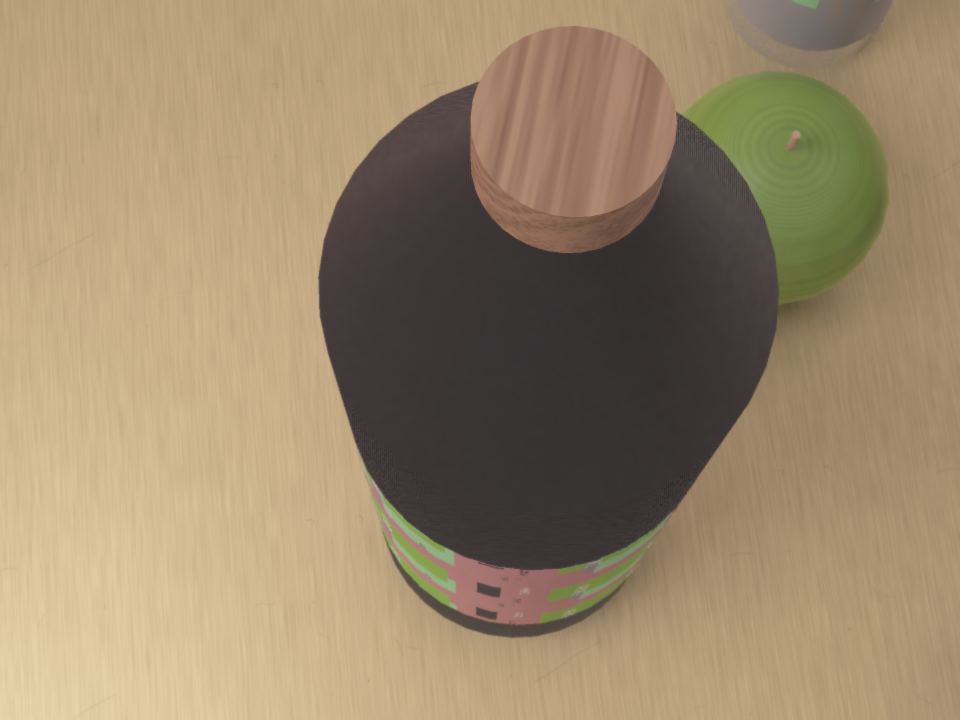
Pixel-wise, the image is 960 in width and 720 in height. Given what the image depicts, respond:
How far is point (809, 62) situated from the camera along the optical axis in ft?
1.897

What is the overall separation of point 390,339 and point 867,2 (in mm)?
303

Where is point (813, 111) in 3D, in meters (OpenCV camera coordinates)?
(0.101, -0.076, 0.507)

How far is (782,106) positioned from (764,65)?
0.081 m

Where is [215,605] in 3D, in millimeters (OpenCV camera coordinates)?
(-85, 78, 534)

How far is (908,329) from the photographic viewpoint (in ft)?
1.834

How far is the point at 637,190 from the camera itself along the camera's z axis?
9.44 inches

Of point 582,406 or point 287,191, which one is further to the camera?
point 287,191

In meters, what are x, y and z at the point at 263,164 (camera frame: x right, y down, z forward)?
(-0.074, -0.067, 0.573)

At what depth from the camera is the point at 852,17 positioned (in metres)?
0.547

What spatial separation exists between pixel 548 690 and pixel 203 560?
0.118 m

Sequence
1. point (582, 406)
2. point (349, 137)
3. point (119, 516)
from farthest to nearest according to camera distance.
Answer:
1. point (349, 137)
2. point (119, 516)
3. point (582, 406)

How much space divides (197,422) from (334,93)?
0.125m

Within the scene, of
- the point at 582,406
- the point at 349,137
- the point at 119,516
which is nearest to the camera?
the point at 582,406

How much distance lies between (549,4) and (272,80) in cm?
10.1

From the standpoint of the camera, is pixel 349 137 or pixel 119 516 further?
pixel 349 137

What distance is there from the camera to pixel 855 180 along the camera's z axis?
1.658ft

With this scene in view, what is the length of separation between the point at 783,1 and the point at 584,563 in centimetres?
24.3

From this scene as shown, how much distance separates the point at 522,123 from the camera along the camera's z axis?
24.2cm

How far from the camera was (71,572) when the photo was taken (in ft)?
1.758

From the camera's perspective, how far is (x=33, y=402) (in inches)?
21.67

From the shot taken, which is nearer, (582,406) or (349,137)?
(582,406)

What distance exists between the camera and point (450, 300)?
0.278m
